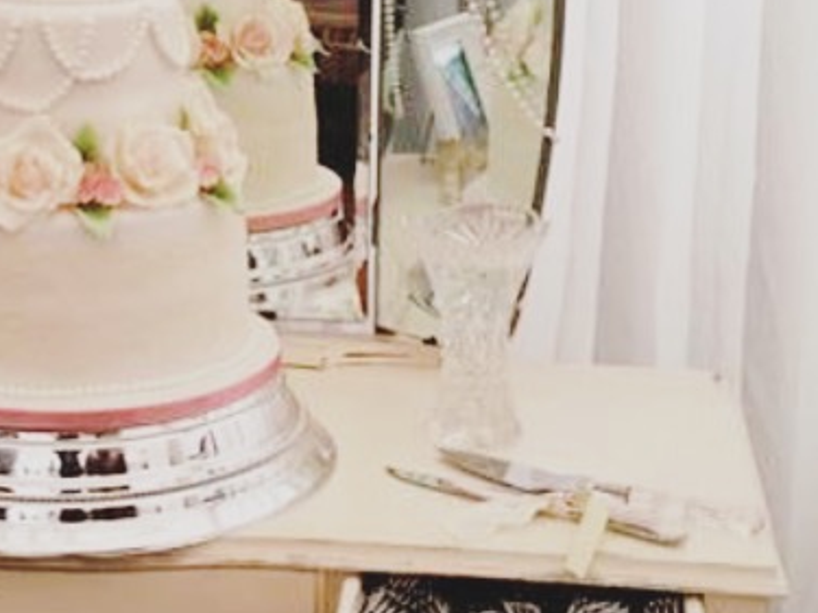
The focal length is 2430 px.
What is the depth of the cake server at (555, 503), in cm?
157.5
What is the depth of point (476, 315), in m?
1.684
